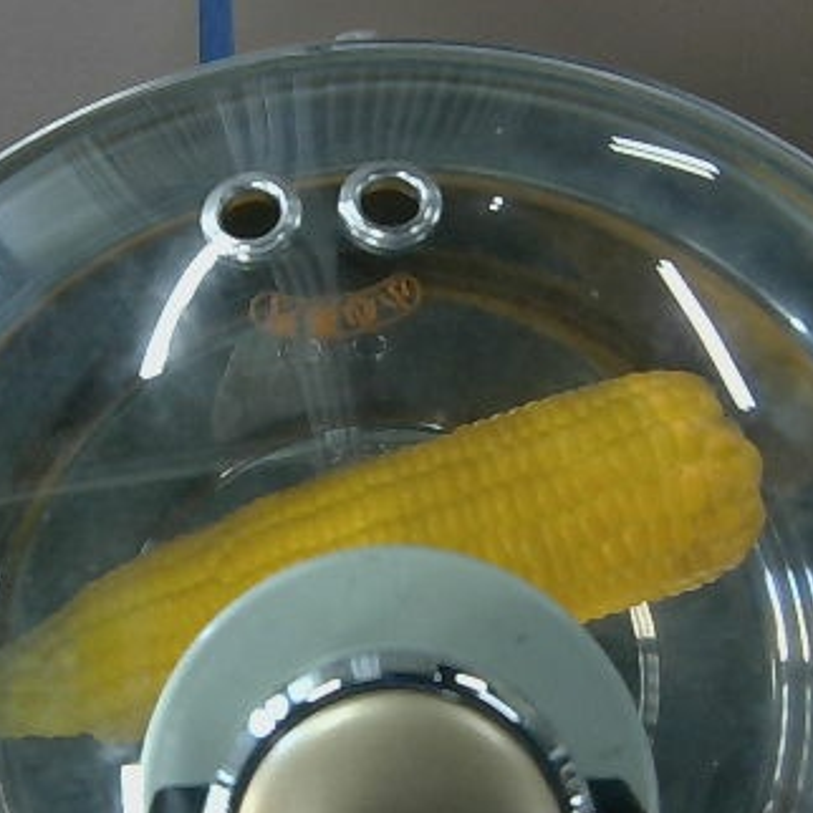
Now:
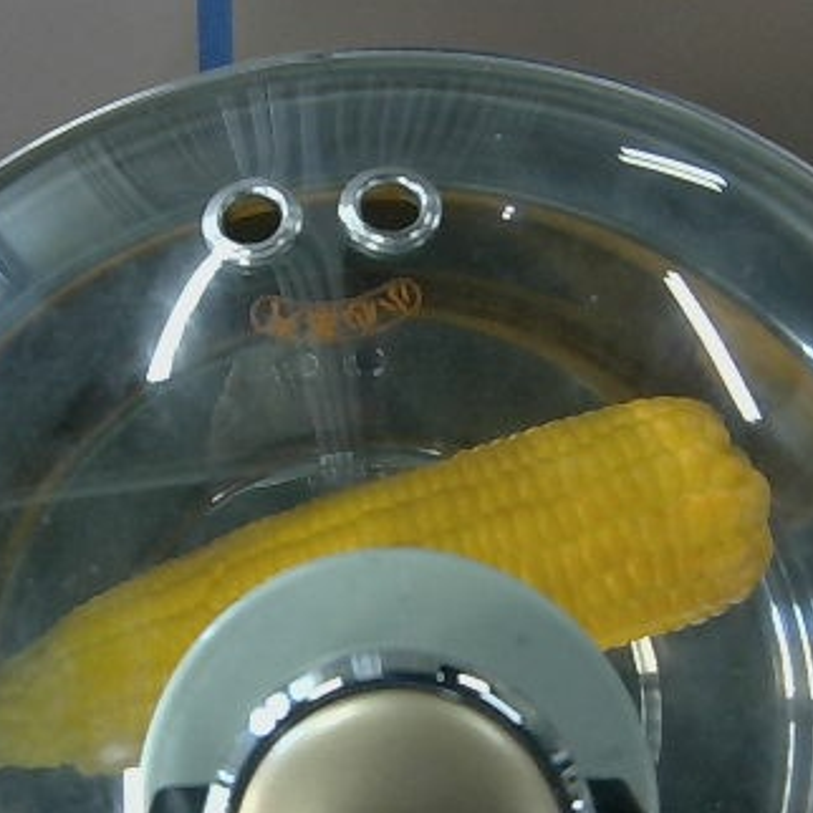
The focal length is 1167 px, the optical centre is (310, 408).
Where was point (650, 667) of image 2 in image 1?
[647, 632]
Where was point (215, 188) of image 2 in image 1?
[212, 182]
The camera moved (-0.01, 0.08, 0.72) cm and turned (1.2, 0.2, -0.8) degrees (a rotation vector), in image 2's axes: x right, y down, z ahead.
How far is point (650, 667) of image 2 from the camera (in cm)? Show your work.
In image 1: (647, 632)
Lens distortion: small
With the camera's turn undone = (647, 632) rotated by (-1.2, -0.2, 0.8) degrees = (641, 662)
Parallax in x = 641 - 650 = -9 px, too small to triangulate
Depth ≈ 23.6 cm
